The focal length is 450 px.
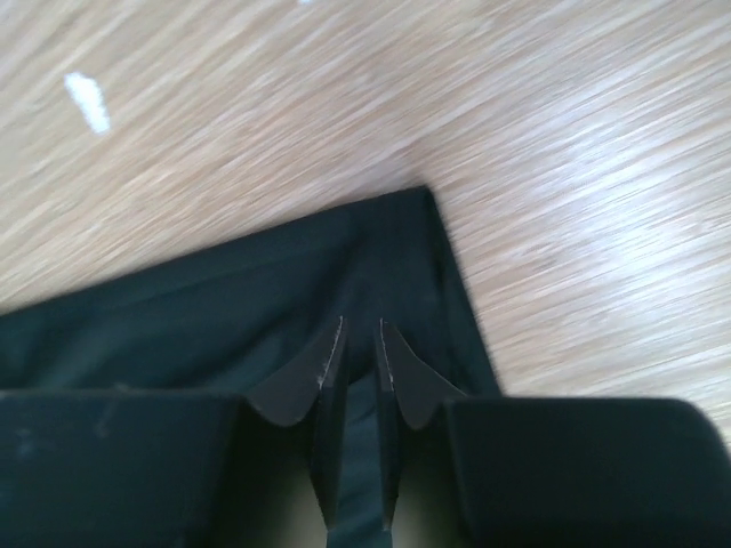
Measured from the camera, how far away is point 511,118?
0.17 meters

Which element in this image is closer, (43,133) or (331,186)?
(331,186)

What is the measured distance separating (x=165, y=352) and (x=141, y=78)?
140 mm

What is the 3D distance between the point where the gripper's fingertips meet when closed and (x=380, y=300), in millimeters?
57

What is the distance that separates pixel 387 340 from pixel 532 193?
102 mm

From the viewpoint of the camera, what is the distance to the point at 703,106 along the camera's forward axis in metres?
0.16

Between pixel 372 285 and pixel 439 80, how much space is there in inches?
3.56

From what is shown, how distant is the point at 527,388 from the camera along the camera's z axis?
210 mm

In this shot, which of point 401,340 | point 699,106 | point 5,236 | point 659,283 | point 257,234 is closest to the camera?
point 401,340

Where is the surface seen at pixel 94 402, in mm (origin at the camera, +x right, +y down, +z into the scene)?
(-21, 10, 34)

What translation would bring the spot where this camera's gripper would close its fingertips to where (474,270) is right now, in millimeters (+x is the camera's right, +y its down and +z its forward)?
(50, -20, 48)

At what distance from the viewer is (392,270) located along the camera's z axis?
0.658 ft

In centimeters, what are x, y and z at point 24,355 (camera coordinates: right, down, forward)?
(-21.1, 5.1, 27.2)

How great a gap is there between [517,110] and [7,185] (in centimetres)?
26.1

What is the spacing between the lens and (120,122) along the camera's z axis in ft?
0.69

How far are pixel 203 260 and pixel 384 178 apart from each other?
10.0 centimetres

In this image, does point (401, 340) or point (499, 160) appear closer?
point (401, 340)

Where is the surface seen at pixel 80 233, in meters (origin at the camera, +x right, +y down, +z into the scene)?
(-0.154, -0.021, 0.237)

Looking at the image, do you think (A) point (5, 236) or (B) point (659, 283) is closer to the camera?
(B) point (659, 283)

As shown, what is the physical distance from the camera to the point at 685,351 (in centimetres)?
18.8

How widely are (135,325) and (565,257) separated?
0.22 m

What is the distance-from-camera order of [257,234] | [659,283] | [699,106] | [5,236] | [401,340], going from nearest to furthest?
[401,340] < [699,106] < [659,283] < [257,234] < [5,236]

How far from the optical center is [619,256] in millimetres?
182

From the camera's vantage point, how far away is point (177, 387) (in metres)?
0.25

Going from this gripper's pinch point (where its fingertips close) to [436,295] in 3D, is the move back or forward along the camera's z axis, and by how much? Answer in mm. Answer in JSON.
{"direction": "forward", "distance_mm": 53}

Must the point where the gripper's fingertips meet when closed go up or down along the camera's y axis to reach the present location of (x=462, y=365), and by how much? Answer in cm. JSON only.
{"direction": "down", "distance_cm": 2.6}

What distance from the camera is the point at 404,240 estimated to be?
19.7 centimetres
